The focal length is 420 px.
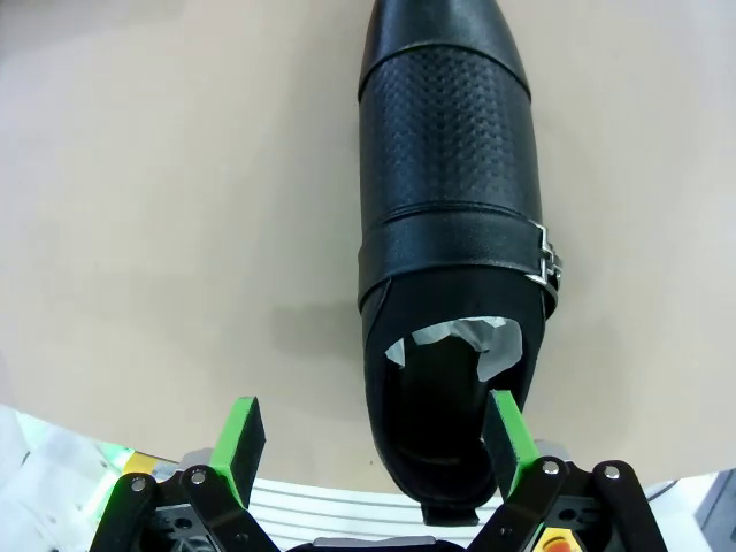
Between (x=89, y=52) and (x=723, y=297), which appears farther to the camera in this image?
(x=723, y=297)

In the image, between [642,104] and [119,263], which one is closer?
[642,104]

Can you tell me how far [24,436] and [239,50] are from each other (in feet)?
1.96

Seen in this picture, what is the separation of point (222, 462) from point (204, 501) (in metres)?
0.02

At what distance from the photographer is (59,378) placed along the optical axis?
0.876 ft

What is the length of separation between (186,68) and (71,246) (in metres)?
0.14

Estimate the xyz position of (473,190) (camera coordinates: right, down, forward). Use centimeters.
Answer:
(3.8, -3.4, 14.5)

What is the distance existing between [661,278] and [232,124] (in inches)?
10.95

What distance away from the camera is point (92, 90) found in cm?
20.3

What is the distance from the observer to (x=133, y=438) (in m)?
0.28

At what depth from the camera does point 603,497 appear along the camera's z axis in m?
0.08

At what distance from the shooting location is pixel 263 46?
19.6 cm

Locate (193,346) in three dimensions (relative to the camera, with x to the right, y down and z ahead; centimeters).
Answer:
(-11.3, 4.0, 25.1)

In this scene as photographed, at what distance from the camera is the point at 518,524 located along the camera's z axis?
71 mm

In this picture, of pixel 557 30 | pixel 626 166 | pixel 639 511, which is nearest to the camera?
pixel 639 511

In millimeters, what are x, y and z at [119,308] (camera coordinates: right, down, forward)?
(-168, 16, 246)

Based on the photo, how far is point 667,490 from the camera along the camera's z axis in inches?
16.05

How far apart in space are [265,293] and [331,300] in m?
0.04

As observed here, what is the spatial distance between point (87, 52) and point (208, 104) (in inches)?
4.16

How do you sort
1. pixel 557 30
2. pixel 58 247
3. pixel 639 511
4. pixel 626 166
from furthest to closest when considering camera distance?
pixel 58 247, pixel 626 166, pixel 557 30, pixel 639 511

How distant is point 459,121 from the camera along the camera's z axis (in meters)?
0.15

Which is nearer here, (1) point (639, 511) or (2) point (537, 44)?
(1) point (639, 511)

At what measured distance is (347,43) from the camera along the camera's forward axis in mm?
195
